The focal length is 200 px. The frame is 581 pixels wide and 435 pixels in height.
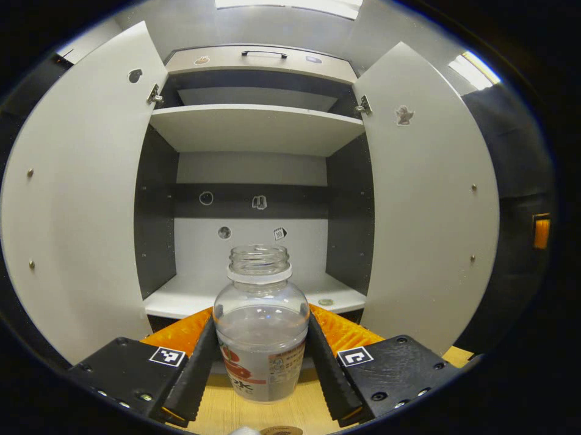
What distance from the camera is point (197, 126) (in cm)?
35.2

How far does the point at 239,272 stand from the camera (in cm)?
10.4

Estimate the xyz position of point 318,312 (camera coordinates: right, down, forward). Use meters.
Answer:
(0.024, 0.082, 0.133)

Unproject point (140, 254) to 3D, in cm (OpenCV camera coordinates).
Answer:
(-27.8, 8.1, 27.9)

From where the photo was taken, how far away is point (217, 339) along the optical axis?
0.337ft

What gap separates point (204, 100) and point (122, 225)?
46.5cm

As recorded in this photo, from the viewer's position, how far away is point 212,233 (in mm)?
521

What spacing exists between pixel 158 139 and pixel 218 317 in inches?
17.66

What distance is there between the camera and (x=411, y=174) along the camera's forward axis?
0.896ft

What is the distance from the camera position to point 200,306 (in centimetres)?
32.0

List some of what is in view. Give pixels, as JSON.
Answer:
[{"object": "printed label", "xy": [260, 370]}, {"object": "pale wooden worktop", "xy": [221, 412]}]

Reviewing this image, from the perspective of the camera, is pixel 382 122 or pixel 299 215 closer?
pixel 382 122

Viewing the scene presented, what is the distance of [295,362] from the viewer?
100 millimetres

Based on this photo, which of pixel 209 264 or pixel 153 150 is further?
pixel 209 264

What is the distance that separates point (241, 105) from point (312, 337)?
1.337 ft

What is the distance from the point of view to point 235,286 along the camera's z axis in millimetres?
109

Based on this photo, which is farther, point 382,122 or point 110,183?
point 382,122

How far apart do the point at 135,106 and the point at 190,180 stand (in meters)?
0.329
